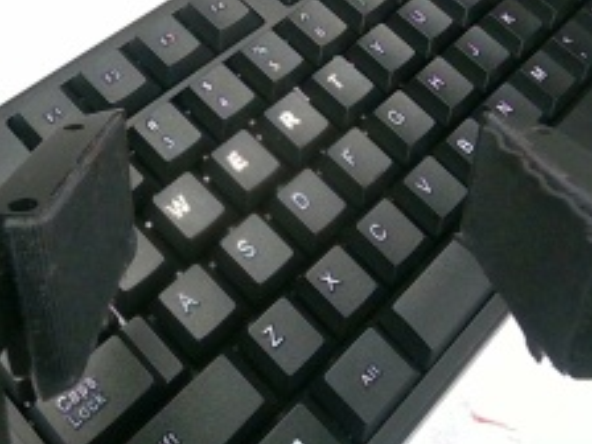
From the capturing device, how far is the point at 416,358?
0.139 m

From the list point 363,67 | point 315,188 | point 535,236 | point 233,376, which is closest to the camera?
point 535,236

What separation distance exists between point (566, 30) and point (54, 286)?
0.567ft

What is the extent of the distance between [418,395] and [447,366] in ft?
0.035

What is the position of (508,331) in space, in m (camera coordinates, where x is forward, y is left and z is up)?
(0.161, -0.058, -0.030)

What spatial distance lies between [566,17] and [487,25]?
0.105 feet

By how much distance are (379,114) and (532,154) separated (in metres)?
0.074

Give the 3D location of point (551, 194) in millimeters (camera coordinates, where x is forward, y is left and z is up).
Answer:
(83, -36, 4)

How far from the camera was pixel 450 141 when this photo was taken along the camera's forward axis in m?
0.159

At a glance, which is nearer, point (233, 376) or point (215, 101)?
point (233, 376)

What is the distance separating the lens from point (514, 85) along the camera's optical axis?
0.563ft

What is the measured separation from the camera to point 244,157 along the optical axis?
14.5 centimetres

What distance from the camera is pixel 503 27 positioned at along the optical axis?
0.584ft

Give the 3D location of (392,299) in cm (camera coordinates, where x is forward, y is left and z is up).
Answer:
(14.3, -2.3, -1.9)

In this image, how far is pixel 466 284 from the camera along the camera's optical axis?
0.145 meters

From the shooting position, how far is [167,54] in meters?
0.152

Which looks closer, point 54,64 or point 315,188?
point 315,188

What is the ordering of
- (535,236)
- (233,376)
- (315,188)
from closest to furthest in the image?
(535,236), (233,376), (315,188)

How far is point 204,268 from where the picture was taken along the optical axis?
0.437 feet

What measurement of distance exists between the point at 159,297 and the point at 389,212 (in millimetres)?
61

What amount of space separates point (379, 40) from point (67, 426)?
0.129 meters

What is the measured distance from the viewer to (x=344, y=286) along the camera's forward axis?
137mm

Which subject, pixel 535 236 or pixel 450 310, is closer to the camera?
pixel 535 236
